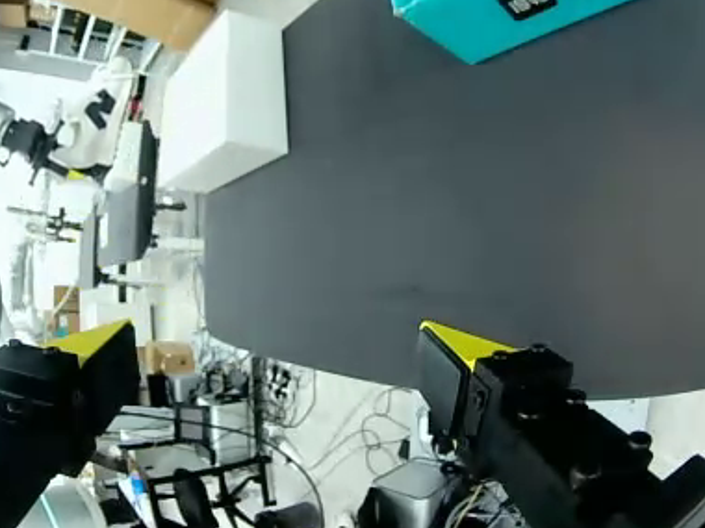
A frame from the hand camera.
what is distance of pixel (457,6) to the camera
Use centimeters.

Estimated at 32.2 centimeters.

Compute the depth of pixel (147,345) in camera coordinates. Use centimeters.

Maybe 289.2 centimeters.

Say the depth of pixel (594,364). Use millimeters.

That's 356 millimeters.

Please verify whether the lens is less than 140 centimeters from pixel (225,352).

No

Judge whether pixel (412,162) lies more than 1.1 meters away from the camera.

No

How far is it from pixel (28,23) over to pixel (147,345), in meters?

Just about 4.241 meters.

